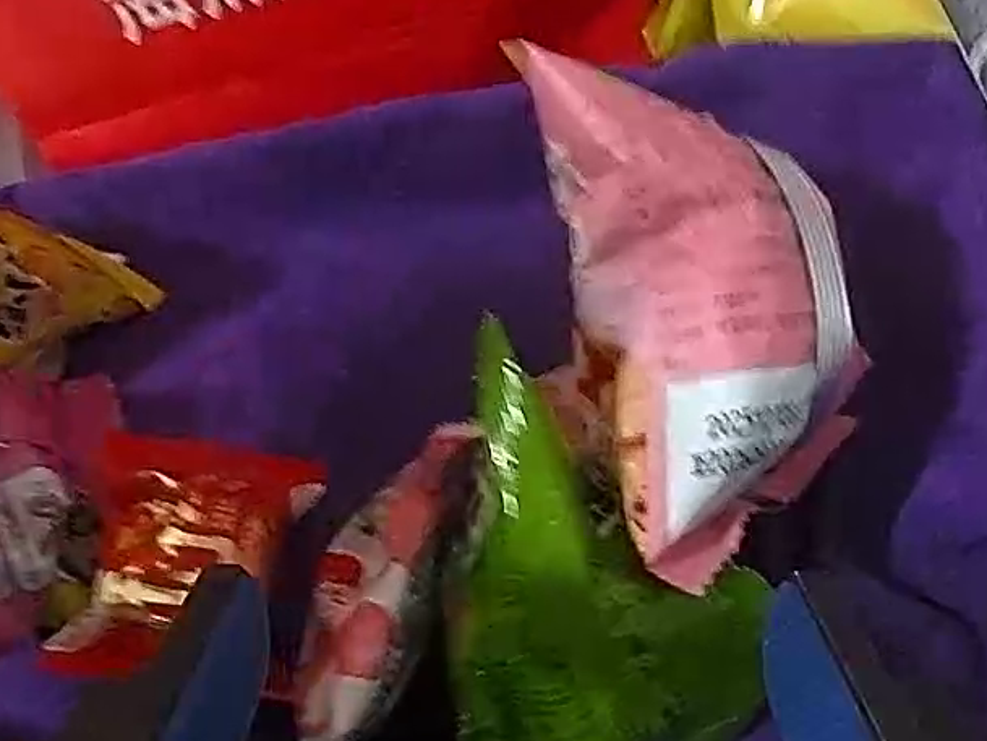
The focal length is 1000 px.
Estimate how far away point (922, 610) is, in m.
0.159
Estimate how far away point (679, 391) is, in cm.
15.7
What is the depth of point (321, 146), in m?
0.293
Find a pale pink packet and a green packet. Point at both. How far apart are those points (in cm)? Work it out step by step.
Pale pink packet: pixel (713, 307), depth ≈ 15.8 cm
Green packet: pixel (587, 673), depth ≈ 15.4 cm
Offset across the image ≈ 6.2 cm
Depth offset = 15.8 − 15.4 = 0.4 cm
Total distance = √(offset across the image² + depth offset²) = √(6.2² + 0.4²) = 6.2 cm
